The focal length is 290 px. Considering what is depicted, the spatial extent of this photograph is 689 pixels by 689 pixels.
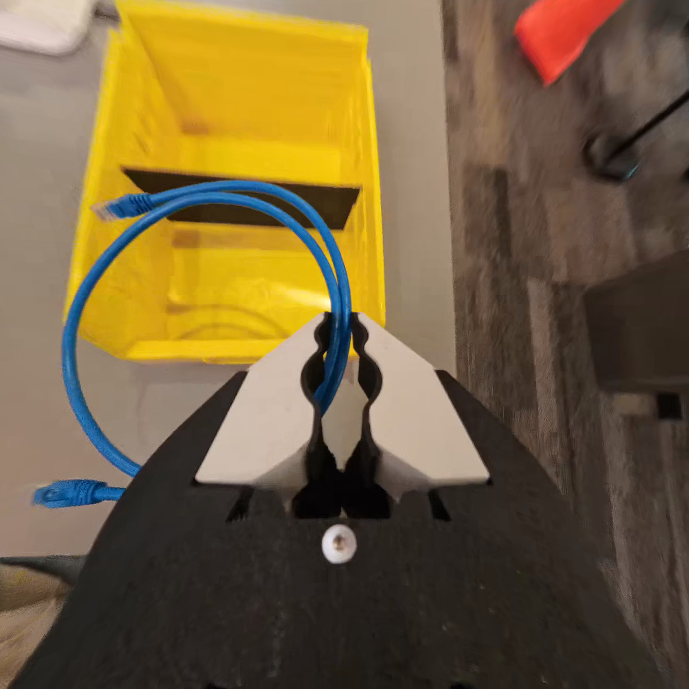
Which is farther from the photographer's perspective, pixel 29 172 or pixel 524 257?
pixel 524 257

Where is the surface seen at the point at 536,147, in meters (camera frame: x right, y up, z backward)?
(0.838, 0.859, -1.260)

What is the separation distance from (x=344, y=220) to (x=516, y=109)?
154.6cm

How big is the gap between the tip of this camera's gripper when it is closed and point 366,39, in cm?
29.1

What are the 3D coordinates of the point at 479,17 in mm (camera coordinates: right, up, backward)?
(637, 1542, -1364)

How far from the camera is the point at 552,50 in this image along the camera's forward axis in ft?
4.164

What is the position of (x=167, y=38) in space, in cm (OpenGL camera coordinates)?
(-15.8, 27.3, -25.8)

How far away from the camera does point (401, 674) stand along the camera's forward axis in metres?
0.037

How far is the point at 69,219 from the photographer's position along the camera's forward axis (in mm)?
299

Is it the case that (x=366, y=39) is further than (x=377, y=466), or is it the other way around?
(x=366, y=39)

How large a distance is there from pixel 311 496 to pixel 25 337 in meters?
0.307

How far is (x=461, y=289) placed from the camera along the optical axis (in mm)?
1089

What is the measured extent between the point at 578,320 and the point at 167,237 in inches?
54.03

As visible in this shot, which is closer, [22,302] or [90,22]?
[22,302]

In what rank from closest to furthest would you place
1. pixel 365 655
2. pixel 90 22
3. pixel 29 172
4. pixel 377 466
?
pixel 365 655 < pixel 377 466 < pixel 29 172 < pixel 90 22

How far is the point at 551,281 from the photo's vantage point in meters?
1.143

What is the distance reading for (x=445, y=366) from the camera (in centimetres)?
32.0

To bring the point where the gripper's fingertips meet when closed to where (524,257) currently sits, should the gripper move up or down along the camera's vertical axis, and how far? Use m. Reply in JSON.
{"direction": "up", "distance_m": 0.329}

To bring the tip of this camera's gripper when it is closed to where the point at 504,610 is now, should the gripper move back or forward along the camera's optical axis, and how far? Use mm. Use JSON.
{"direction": "back", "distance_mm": 110}

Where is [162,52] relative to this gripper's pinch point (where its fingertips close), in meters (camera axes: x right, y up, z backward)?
(-0.167, 0.255, -0.115)

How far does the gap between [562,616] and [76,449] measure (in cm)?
35.5

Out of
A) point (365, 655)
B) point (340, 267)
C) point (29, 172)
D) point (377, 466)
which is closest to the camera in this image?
point (365, 655)

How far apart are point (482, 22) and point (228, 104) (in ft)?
5.943

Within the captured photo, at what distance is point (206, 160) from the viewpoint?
1.087 ft

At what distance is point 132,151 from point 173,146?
8.6cm

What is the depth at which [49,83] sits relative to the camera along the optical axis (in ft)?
1.064

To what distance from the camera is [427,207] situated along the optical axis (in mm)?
356
